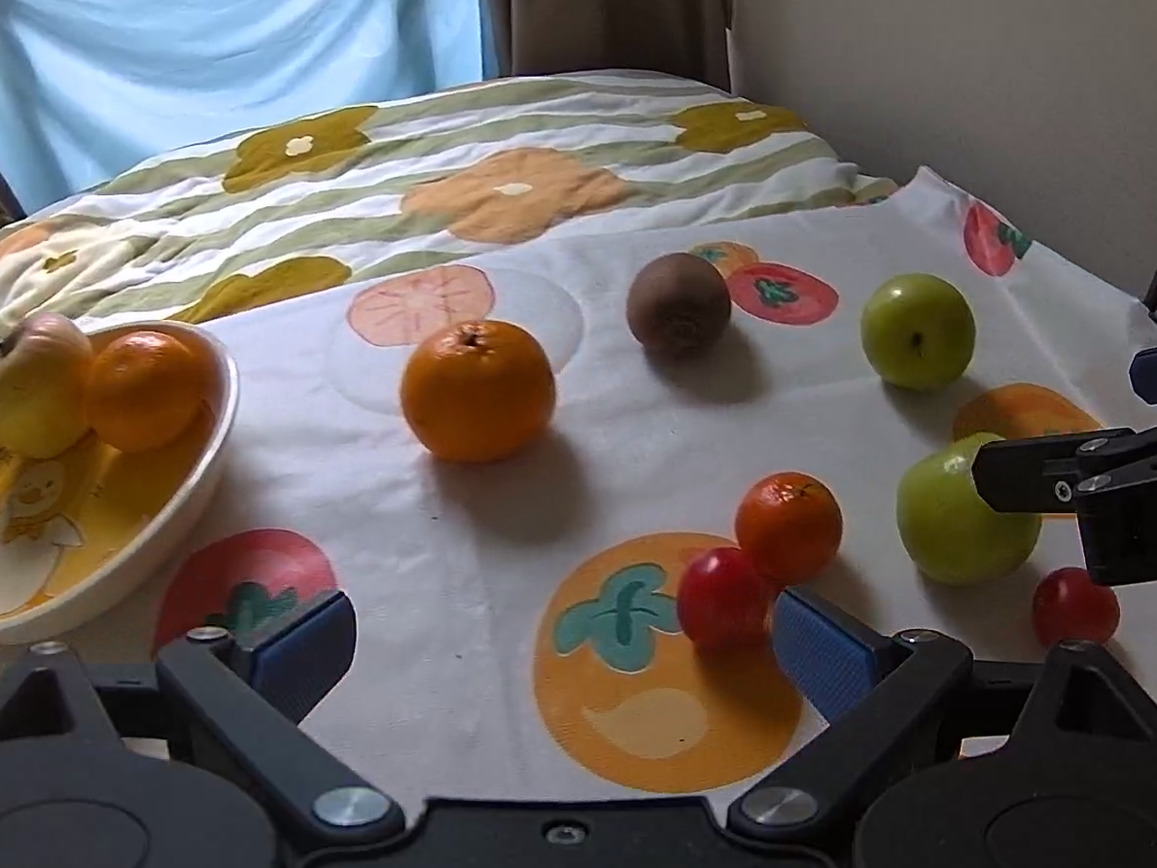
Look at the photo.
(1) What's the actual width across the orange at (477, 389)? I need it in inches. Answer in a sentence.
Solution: The true width of the orange at (477, 389) is 2.4in.
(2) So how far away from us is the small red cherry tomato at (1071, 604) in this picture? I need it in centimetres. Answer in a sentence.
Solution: Looking through the camera, the small red cherry tomato at (1071, 604) is about 19.7cm away.
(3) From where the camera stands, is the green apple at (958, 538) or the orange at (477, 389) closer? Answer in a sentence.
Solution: In the depth comparison of the green apple at (958, 538) and the orange at (477, 389), the closer one is the green apple.
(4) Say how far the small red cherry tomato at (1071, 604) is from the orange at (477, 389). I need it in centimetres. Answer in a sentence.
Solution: The distance from the small red cherry tomato at (1071, 604) to the orange at (477, 389) is 22.8cm.
